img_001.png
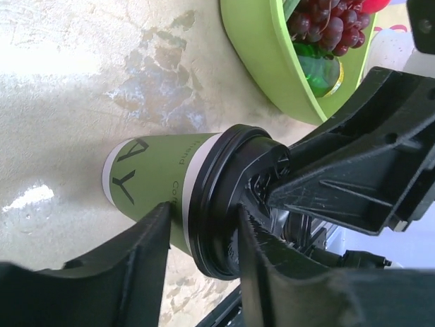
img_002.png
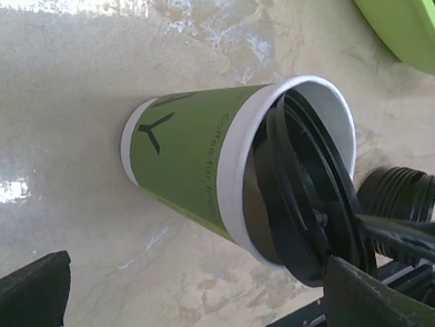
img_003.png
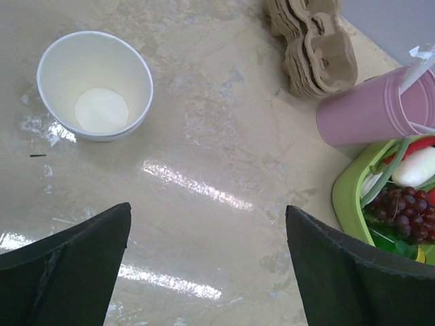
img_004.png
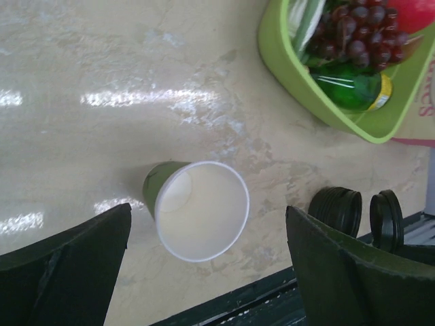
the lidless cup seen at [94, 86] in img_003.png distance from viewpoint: 307 mm
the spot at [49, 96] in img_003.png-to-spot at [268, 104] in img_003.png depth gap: 233 mm
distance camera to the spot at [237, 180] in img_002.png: 164 mm
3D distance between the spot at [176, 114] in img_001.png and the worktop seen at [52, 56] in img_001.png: 108 mm
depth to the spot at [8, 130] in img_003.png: 311 mm
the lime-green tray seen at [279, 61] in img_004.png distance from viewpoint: 318 mm
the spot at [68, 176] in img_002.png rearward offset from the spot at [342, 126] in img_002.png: 35 mm
